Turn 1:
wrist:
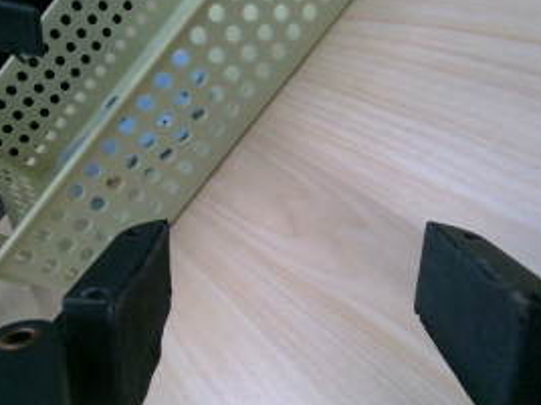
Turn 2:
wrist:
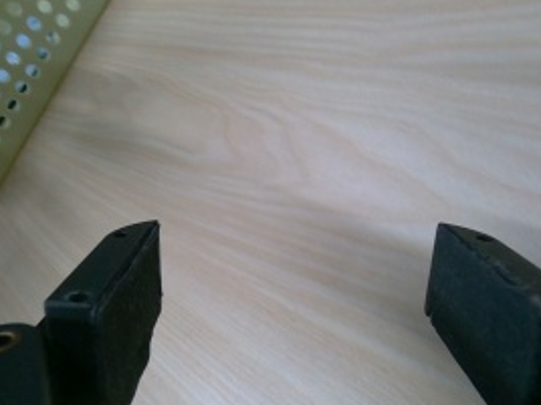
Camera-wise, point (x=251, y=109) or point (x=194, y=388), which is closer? It's point (x=194, y=388).
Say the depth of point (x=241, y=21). I'd estimate 0.243 m.
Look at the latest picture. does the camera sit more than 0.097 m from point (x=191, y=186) yep
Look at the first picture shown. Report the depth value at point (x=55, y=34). 0.368 m, roughly.
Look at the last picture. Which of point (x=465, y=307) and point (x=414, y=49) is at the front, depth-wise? Point (x=465, y=307).
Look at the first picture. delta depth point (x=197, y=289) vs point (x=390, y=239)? by 0.049 m
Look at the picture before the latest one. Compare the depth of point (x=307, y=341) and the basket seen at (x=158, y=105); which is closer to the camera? Point (x=307, y=341) is closest.
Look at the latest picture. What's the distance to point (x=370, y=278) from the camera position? It's about 0.147 m away.
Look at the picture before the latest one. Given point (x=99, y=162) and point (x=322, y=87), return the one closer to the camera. Point (x=99, y=162) is in front.
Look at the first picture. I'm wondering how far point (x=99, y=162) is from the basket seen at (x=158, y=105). Looks like 0.044 m.
